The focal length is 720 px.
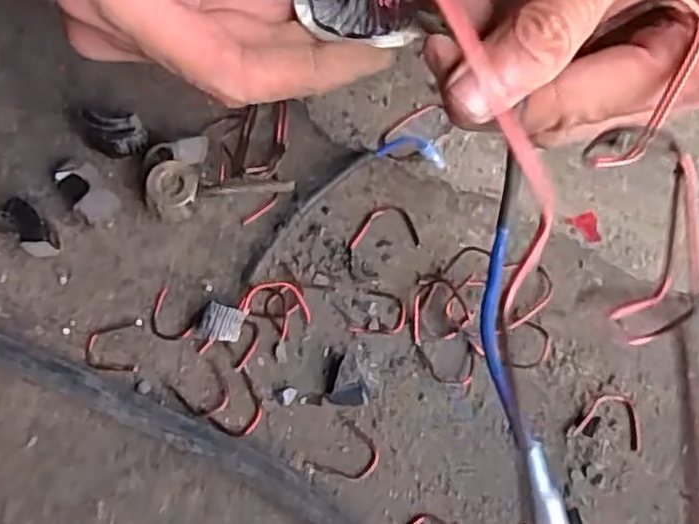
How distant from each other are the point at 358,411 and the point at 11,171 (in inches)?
7.42

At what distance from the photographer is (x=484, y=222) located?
0.299 metres

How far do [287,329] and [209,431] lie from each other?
5.0 cm

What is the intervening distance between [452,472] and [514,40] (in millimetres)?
154

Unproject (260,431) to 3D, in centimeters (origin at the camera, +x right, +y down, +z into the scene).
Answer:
(-3.4, 6.5, 27.3)

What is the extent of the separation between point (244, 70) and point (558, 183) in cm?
20.6

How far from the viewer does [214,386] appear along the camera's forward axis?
281 millimetres

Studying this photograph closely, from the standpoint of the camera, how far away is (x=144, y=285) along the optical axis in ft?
0.972

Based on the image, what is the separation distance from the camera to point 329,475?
266 millimetres

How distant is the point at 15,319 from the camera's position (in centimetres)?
29.2

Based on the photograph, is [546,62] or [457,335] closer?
[546,62]

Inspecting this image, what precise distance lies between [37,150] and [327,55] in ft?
0.564

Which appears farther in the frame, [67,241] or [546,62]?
[67,241]

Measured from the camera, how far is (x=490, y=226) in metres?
0.298

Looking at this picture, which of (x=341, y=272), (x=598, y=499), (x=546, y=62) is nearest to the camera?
(x=546, y=62)

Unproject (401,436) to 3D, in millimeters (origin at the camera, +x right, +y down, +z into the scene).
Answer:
(19, 65, 271)

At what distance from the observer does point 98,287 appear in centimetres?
29.5

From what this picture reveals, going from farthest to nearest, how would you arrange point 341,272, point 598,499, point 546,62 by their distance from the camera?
1. point 341,272
2. point 598,499
3. point 546,62

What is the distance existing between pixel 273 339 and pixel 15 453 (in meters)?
0.110

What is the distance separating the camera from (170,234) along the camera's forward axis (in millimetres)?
305

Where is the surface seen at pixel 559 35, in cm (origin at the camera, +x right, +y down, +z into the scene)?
(5.4, -5.8, 18.9)

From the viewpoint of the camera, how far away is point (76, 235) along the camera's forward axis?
30.5cm

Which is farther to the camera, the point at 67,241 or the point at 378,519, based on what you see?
the point at 67,241
